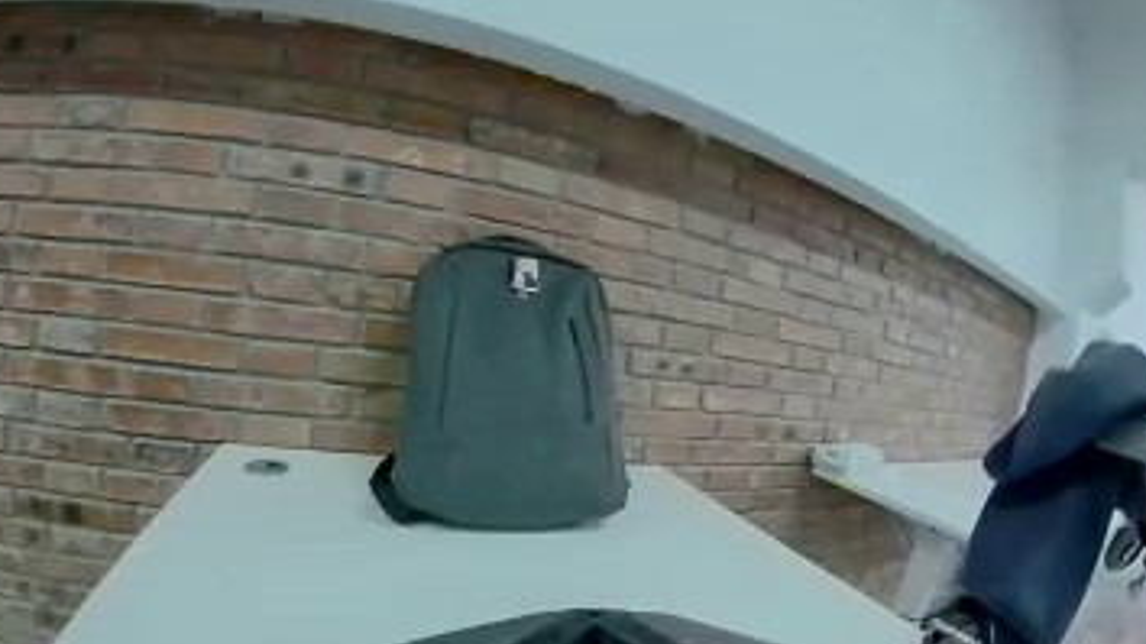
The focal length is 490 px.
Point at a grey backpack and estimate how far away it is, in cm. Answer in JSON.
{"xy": [513, 438], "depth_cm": 56.7}
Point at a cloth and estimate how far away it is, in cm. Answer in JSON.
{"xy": [1031, 464], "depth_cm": 24.6}
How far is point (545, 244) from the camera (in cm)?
82.9
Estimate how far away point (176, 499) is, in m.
0.477
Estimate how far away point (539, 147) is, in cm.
79.2
